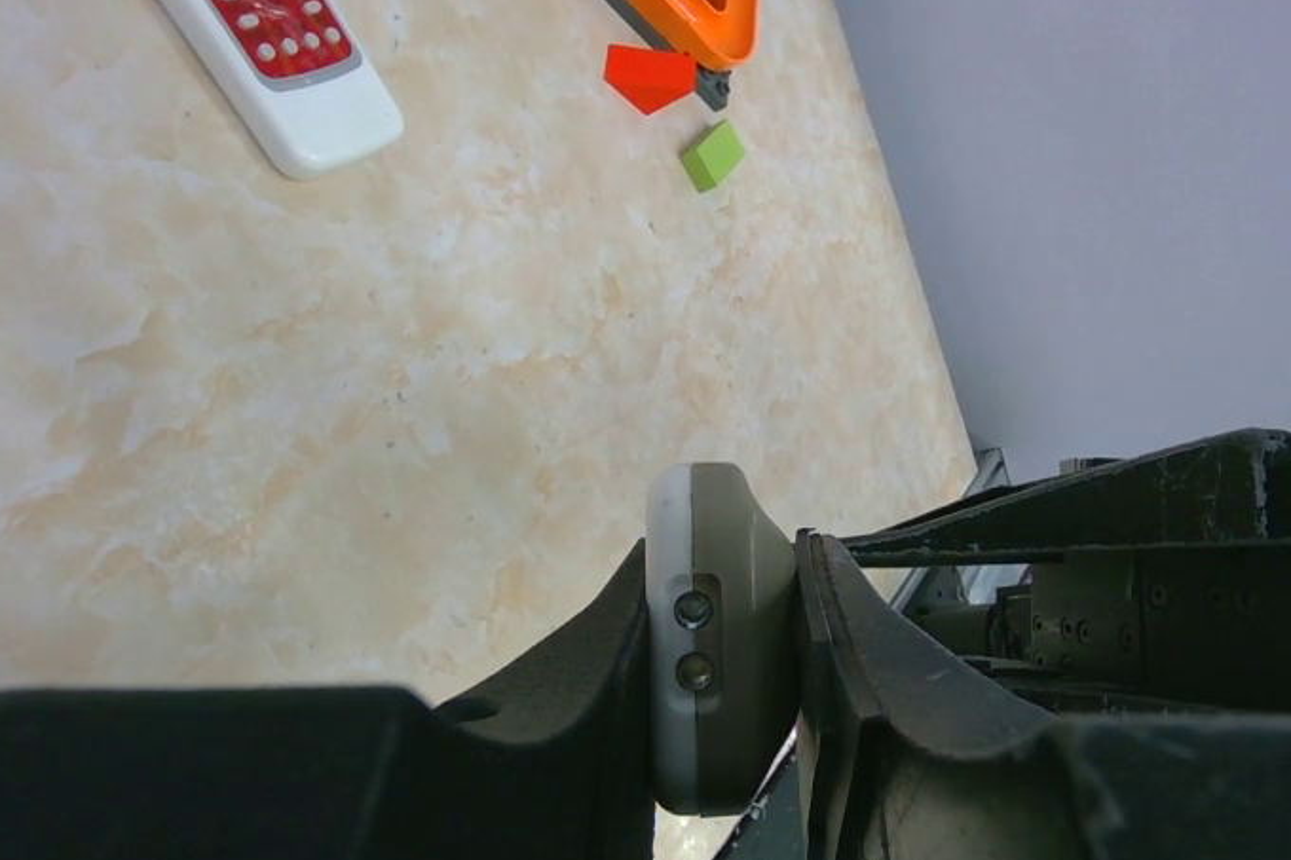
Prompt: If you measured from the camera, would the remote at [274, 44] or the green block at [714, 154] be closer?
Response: The nearer one is the remote.

